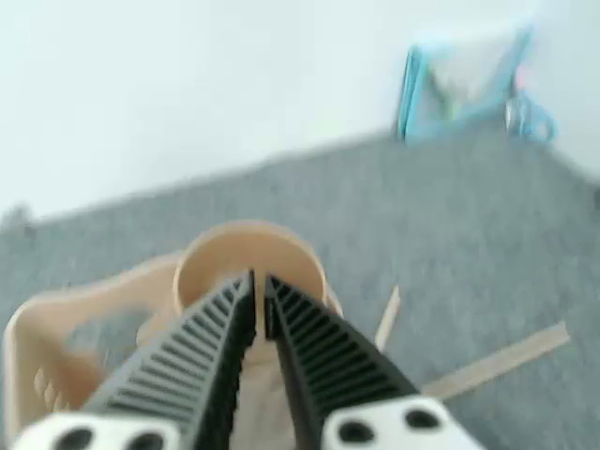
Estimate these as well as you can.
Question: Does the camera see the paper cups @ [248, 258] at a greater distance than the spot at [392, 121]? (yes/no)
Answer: no

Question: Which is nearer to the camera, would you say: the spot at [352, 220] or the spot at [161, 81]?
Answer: the spot at [161, 81]

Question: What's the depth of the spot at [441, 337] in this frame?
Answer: approximately 15.1 inches

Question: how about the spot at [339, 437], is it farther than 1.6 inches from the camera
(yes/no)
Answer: yes

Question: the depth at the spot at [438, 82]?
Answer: approximately 23.0 inches

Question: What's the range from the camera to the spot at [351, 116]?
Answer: approximately 22.5 inches

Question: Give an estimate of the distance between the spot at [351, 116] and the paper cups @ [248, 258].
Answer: approximately 15.0 inches

